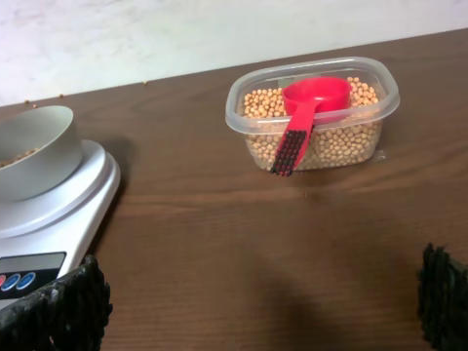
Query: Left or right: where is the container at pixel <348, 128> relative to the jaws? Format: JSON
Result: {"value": "right"}
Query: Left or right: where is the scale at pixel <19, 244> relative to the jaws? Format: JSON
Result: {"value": "left"}
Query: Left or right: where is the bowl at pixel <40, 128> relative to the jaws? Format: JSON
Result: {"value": "left"}
